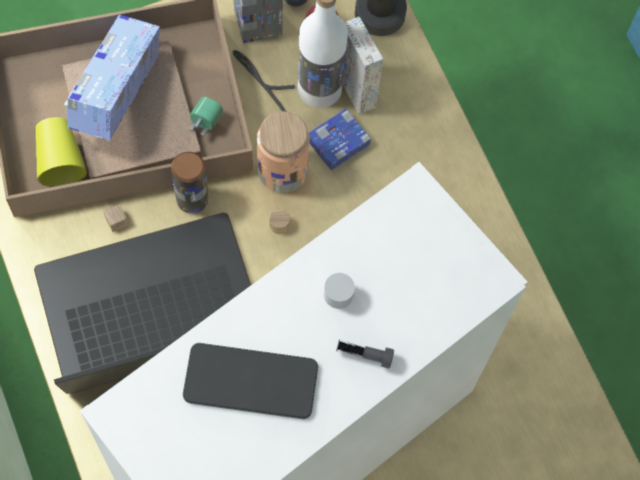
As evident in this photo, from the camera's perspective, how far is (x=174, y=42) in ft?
7.797

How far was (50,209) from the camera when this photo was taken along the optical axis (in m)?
2.253

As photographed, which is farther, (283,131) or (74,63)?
(74,63)

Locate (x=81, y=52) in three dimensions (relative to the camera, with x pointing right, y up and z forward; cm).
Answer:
(-41.0, 32.2, 236.3)

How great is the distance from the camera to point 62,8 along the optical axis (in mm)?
3144

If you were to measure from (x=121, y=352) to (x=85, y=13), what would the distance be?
122.4 cm

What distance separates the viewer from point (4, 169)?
87.02 inches

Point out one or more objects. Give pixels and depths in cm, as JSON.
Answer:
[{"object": "phone", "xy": [250, 380], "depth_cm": 165.1}, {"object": "can", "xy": [190, 182], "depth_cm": 214.2}]

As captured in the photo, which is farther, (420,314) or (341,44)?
(341,44)

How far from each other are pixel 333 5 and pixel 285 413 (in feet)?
2.376

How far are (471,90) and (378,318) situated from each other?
58.99 inches

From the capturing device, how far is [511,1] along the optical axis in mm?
3193

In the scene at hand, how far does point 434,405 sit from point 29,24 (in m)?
1.574

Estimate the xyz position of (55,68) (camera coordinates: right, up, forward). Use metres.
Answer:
(-0.452, 0.293, 2.350)

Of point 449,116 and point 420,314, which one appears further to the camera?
point 449,116

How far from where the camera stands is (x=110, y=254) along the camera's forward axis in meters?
2.218

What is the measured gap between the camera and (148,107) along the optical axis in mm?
2305

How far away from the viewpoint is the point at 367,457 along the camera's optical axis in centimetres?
196.0
